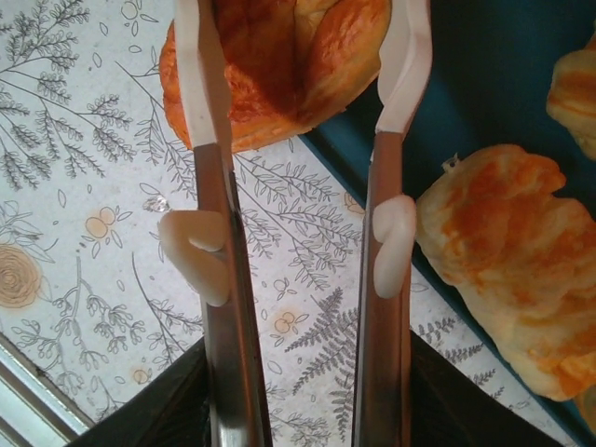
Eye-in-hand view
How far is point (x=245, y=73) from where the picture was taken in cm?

12.5

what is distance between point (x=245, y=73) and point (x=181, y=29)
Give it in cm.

3.4

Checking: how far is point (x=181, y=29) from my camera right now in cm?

9.3

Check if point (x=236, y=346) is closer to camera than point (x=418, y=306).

yes

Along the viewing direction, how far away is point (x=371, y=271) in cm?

7.7

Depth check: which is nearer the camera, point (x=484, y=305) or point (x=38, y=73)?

point (x=484, y=305)

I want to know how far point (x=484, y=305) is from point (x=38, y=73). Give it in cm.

24.2

